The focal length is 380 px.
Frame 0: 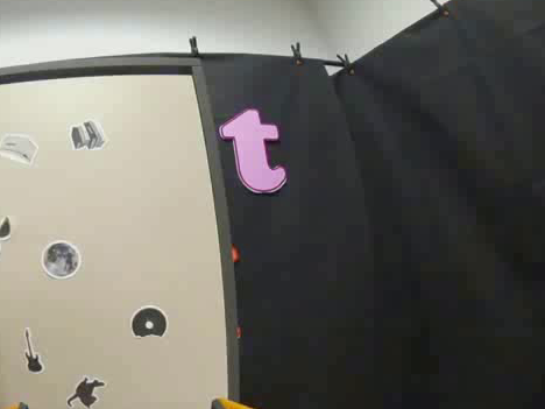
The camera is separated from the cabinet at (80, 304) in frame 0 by 35.4 centimeters.
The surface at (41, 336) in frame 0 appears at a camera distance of 32.6 centimeters.
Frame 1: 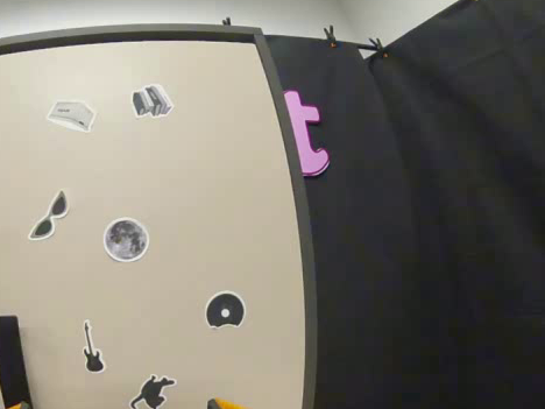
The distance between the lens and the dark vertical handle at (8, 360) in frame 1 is 25.0 centimeters.
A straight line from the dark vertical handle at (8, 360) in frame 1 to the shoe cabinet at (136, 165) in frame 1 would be 24.9 centimeters long.
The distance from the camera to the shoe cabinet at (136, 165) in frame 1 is 35.4 centimeters.
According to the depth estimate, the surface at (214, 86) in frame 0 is 111.4 centimeters from the camera.
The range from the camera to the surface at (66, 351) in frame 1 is 29.2 centimeters.
